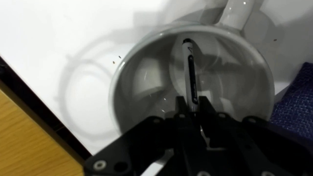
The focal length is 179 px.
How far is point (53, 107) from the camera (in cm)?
24.6
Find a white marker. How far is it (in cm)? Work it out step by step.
Pixel: (191, 73)
Edge pixels: (187, 38), (193, 112)
Span in the image = sqrt((193 - 187)**2 + (112 - 38)**2) = 74 px
Actual span ~ 7.1 cm
Depth = focal length * actual span / span in the image = 179 * 7.1 / 74 = 17.2 cm
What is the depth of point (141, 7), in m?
0.186
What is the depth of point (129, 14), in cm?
19.0
